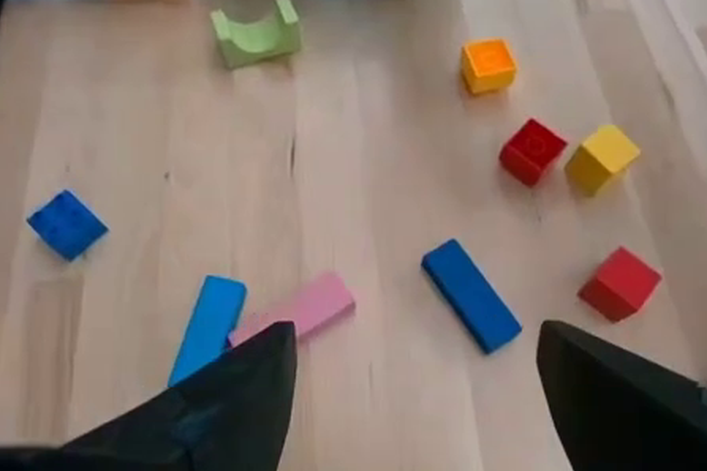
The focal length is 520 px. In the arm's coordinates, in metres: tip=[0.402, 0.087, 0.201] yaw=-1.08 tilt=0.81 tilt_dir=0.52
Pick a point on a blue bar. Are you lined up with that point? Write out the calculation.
Blue bar: pixel (470, 293)
Where the gripper would land if lowered vertically: (393, 452)
Error right in the picture ≈ 0.049 m
Error up in the picture ≈ 0.091 m
Picture right, in the arm's axes = (cos(yaw), sin(yaw)) = (cos(-1.08), sin(-1.08)) = (0.471, -0.882)
Picture up, in the arm's axes = (-sin(yaw), cos(yaw)) = (0.882, 0.471)
Move = error right × picture right + error up × picture up = 0.049 × (0.471, -0.882) + 0.091 × (0.882, 0.471) = (0.103, 0.000) m
New position = tip + move = (0.402, 0.087) + (0.103, 0.000) = (0.505, 0.087) m
Distance to move = √(0.103² + 0.000²) = 0.103 m
Lined up (within 0.02 m)? 0.103 ≥ 0.02, so no
